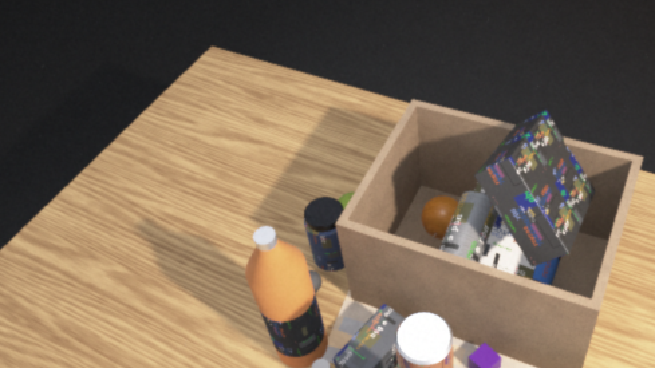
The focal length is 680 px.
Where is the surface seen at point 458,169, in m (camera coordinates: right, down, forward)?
(0.248, -0.028, 1.264)

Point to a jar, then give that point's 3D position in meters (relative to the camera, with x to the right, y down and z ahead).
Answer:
(324, 232), at (-0.003, 0.082, 1.169)

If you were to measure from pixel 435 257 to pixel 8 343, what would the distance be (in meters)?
0.790

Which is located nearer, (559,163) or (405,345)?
(405,345)

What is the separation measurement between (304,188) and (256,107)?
28.4 cm

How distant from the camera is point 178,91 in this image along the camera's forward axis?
1660 mm

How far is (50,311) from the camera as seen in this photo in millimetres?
1294

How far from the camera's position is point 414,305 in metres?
1.120

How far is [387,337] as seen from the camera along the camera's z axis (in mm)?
1074

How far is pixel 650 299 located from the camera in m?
1.126

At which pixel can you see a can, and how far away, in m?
[425,359], 0.753 m

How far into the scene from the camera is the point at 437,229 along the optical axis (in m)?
1.217

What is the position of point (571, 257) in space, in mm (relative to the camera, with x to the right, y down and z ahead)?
(439, 133, 1197)

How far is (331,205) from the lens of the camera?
1.185 meters

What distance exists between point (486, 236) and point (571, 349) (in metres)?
0.209

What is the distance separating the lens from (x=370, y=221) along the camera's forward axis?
3.758 ft

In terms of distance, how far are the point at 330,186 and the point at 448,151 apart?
0.272 m

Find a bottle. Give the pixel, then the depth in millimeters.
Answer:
(285, 300), 985 millimeters
